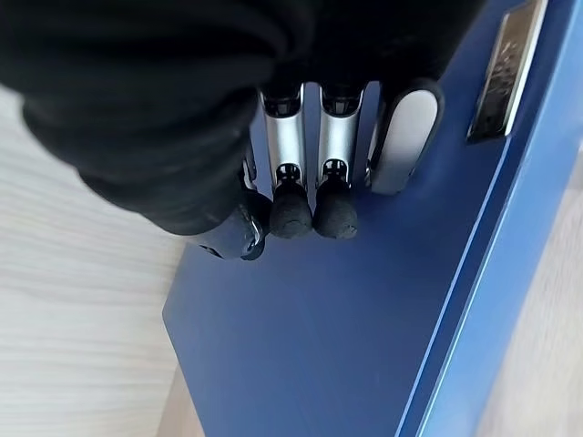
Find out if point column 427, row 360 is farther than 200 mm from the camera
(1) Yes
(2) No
(2)
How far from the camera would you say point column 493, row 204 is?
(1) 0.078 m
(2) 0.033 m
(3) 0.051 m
(1)
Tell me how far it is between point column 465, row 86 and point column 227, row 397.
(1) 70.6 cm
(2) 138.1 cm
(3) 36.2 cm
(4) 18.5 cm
(4)
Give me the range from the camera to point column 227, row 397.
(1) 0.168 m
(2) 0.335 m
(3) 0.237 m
(1)
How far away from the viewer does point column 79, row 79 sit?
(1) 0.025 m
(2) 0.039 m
(2)
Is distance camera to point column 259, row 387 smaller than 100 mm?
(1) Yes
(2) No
(2)
